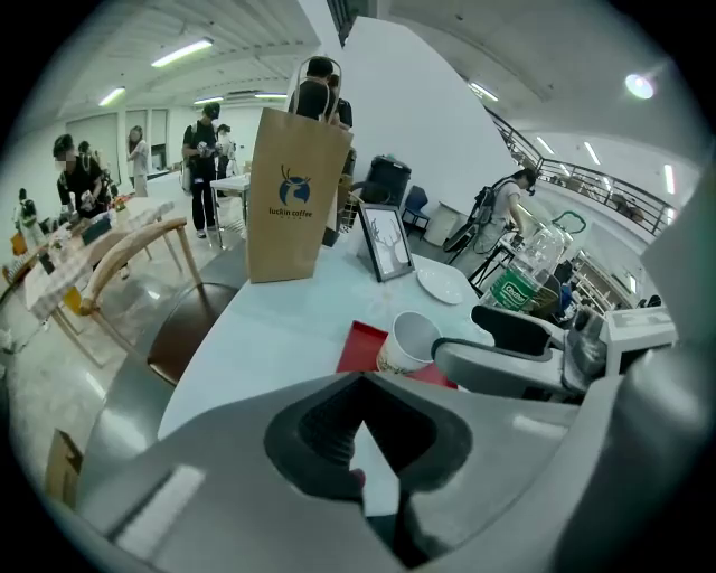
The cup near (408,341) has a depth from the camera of 9.3 inches.
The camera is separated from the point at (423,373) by 9.8 inches.
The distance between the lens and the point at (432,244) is 112.4 inches.
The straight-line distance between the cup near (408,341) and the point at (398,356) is 2.3 inches.
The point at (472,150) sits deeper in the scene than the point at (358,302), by 67.2 inches.
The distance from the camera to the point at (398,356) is 7.3 inches.
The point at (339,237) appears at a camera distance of 20.4 inches.
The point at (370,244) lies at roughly 15.4 inches from the camera.
